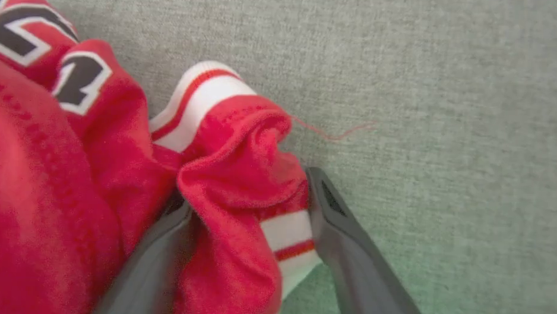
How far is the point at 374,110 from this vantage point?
9.9 cm

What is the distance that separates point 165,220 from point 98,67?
4.8 cm

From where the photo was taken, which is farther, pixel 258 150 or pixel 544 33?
pixel 544 33

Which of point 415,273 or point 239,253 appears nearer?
point 239,253

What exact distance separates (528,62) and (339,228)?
84 mm

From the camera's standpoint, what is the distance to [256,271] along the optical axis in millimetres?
72

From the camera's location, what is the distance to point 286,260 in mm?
84

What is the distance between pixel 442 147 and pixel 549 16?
5.8cm

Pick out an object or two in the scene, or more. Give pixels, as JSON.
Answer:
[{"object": "loose red thread", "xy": [334, 135]}]

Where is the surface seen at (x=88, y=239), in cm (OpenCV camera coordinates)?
(-4.2, 1.8, 6.1)

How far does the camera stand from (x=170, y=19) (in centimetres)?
10.7

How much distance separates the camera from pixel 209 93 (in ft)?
0.273

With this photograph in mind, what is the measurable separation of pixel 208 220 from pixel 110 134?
3.7cm

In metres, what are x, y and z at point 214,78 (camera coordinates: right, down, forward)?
(-0.019, -0.023, 0.085)

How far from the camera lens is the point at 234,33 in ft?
0.344

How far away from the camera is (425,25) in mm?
102

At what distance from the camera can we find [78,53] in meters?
0.080
